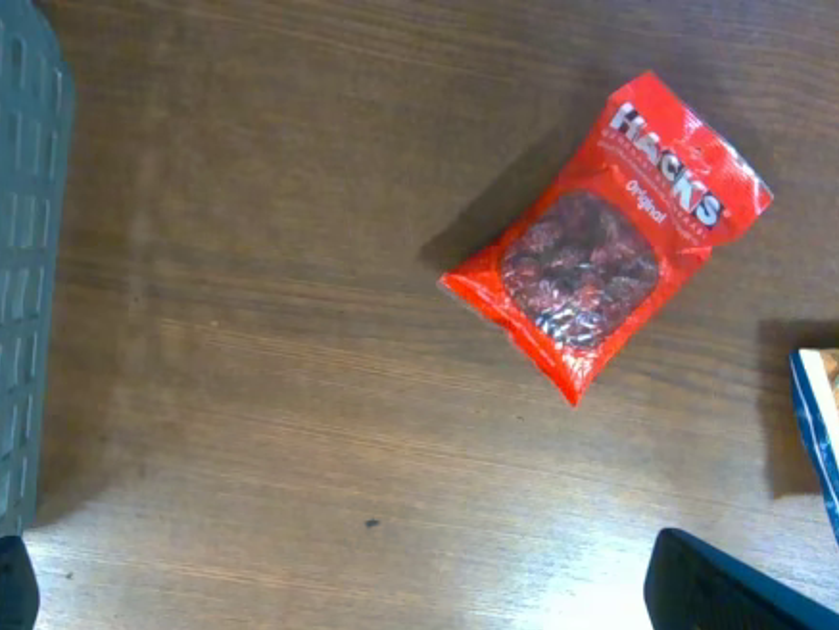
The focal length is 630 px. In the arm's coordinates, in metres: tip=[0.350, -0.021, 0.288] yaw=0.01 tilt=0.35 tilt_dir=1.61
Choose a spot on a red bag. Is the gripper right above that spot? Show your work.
Red bag: at (657, 194)
Going straight down, the gripper lands at: (349, 349)
Error right in the picture ~ 0.174 m
Error up in the picture ~ 0.093 m
Picture right, in the arm's axes = (cos(yaw), sin(yaw)) = (cos(0.01), sin(0.01)) = (1.000, 0.010)
Picture up, in the arm's axes = (-sin(yaw), cos(yaw)) = (-0.010, 1.000)
Move = error right * picture right + error up * picture up = 0.174 * (1.000, 0.010) + 0.093 * (-0.010, 1.000) = (0.173, 0.095) m
Goal = tip + move = (0.350, -0.021) + (0.173, 0.095) = (0.523, 0.074) m
Length of the move = sqrt(0.173**2 + 0.095**2) = 0.197 m
Lined up (within 0.02 m)? 0.197 >= 0.02, so no
